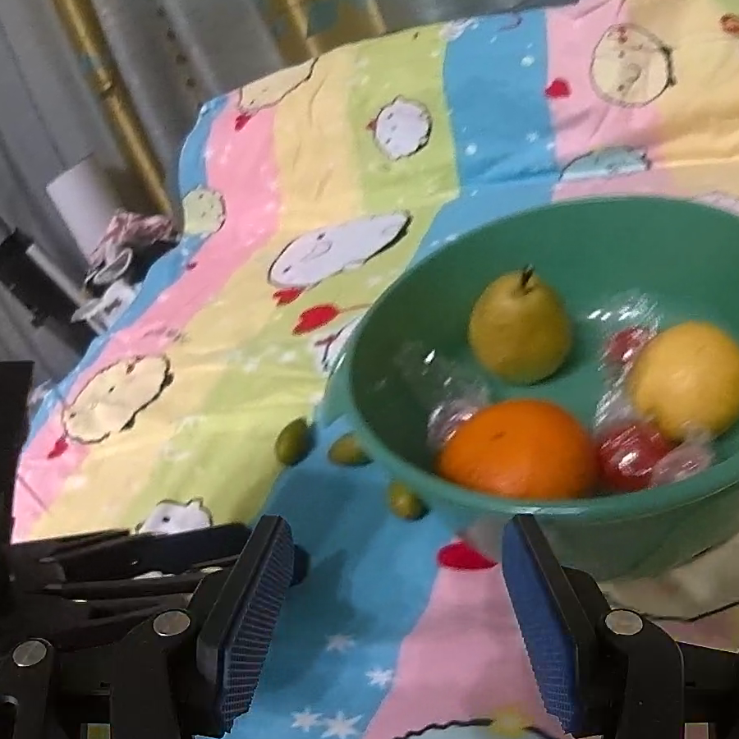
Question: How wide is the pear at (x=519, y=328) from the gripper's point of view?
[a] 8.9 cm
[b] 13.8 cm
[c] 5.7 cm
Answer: [c] 5.7 cm

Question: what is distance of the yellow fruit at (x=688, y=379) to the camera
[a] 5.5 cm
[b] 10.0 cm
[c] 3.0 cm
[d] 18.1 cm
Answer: [d] 18.1 cm

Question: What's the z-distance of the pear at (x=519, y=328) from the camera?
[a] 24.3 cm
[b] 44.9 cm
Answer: [a] 24.3 cm

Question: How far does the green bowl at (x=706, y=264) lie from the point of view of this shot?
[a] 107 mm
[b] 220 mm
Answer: [b] 220 mm

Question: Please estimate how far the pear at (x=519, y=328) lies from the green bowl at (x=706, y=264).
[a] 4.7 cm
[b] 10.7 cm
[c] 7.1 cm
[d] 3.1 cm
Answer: [b] 10.7 cm

